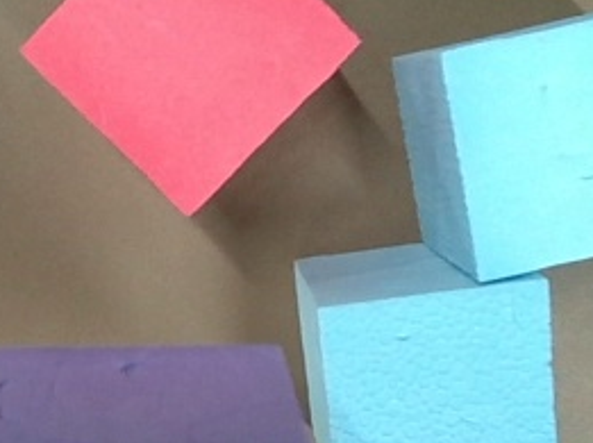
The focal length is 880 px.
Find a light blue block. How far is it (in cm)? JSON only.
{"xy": [557, 137], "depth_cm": 21.8}
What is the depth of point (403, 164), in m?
0.280
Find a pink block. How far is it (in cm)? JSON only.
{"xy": [194, 42], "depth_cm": 21.8}
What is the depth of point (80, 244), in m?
0.289
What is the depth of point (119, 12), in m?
0.217
